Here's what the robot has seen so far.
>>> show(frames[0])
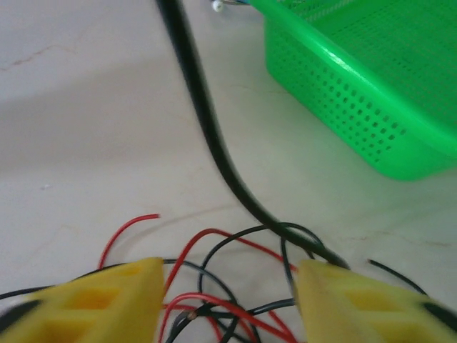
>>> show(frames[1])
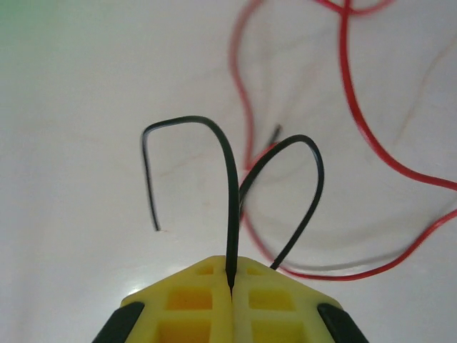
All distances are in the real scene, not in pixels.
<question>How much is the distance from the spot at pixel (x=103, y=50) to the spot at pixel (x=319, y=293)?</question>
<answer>approximately 0.225m</answer>
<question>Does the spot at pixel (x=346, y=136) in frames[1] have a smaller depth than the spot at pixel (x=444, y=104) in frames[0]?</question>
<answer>yep</answer>
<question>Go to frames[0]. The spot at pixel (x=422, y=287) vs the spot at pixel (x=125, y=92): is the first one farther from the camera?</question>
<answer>nope</answer>
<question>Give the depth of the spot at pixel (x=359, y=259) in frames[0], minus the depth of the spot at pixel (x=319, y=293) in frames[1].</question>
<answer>0.144m</answer>
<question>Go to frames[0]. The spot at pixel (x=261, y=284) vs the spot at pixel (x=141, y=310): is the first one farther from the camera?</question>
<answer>yep</answer>
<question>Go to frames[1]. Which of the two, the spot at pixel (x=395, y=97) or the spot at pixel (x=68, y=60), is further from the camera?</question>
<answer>the spot at pixel (x=68, y=60)</answer>
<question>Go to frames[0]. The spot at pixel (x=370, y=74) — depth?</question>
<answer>approximately 0.170m</answer>
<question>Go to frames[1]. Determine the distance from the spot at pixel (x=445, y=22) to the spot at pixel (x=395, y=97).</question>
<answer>approximately 0.045m</answer>
